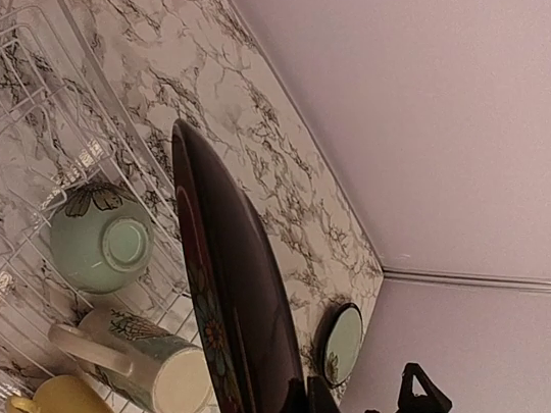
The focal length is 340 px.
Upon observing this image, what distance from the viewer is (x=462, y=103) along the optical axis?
51.6cm

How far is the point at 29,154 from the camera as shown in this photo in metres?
0.293

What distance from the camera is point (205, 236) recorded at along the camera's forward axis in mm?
75

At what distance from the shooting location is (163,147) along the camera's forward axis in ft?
1.413

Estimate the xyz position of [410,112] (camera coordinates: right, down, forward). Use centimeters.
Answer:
(24.7, -17.3, 58.4)

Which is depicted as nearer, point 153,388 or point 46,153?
point 153,388

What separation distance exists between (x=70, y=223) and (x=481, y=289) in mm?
1044

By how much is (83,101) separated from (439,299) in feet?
3.369

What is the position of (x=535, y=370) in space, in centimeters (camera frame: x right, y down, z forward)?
(68.2, 43.2, 65.5)

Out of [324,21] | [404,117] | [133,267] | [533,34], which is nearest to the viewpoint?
[133,267]

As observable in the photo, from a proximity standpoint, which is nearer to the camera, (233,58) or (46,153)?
(46,153)

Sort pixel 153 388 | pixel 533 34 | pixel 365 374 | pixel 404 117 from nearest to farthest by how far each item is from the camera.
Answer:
pixel 153 388, pixel 533 34, pixel 404 117, pixel 365 374

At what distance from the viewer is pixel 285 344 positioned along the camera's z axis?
0.076 metres

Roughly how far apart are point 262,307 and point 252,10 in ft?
1.927

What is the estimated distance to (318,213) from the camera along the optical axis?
73.3 cm

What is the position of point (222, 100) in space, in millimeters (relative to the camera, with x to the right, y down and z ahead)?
(-82, -164, 512)

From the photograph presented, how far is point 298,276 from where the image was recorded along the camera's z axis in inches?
26.52

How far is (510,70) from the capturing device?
42.5cm

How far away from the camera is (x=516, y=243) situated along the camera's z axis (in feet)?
2.366

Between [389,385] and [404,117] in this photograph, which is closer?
[404,117]

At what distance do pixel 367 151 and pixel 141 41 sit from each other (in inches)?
19.54

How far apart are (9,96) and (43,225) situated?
14.1 cm

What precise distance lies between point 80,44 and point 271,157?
0.371 meters
